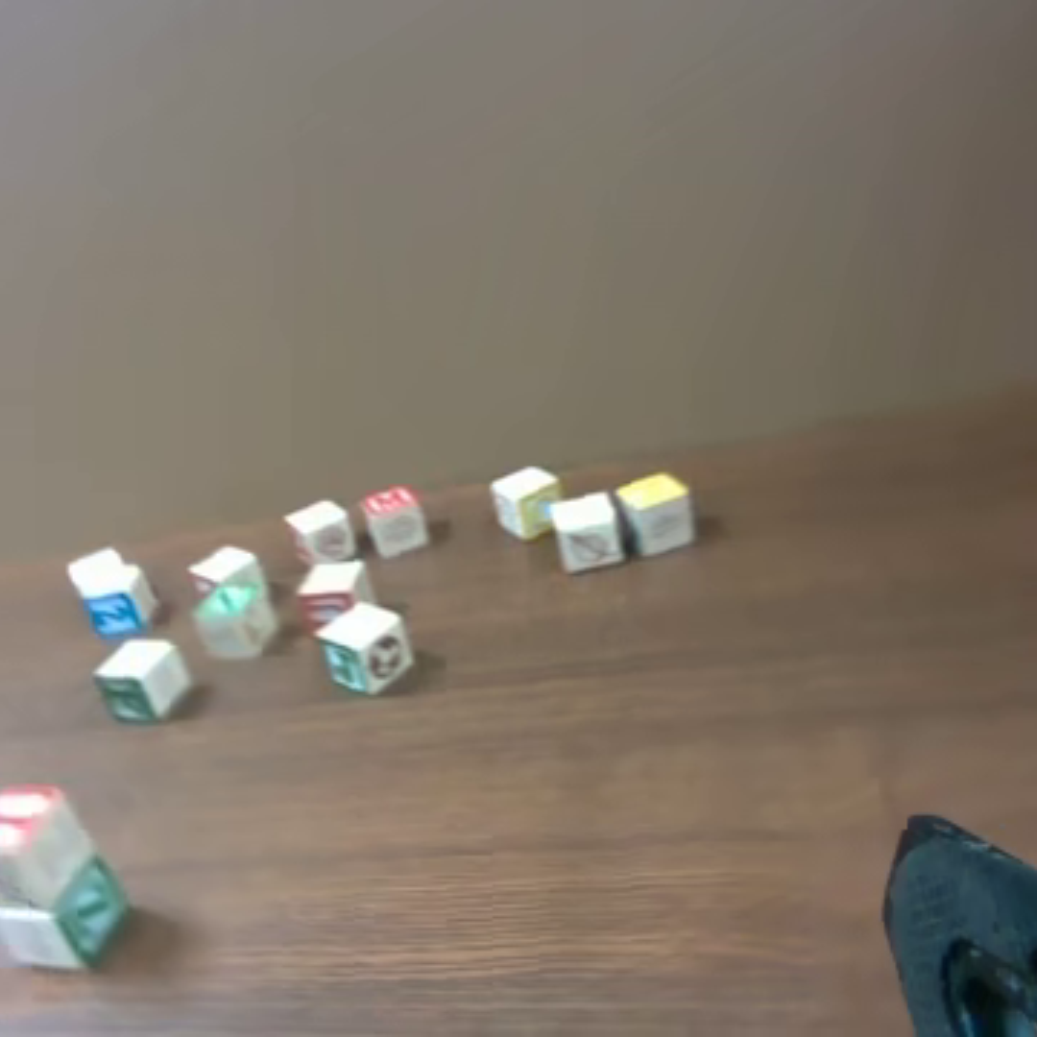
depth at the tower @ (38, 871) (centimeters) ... 33
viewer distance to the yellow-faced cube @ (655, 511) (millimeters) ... 492
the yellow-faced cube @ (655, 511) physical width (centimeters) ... 4
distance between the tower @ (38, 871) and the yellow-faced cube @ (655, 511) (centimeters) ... 33
